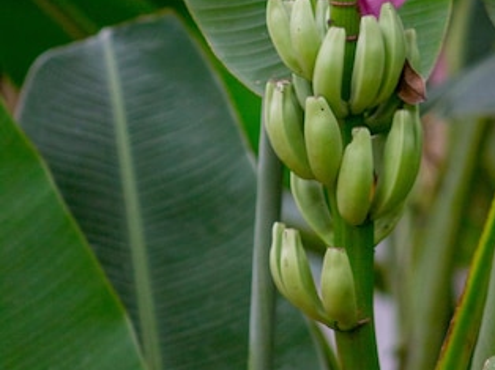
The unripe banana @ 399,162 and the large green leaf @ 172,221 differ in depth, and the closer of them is the unripe banana.
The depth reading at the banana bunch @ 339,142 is 105 cm.
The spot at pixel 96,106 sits 144 cm from the camera.
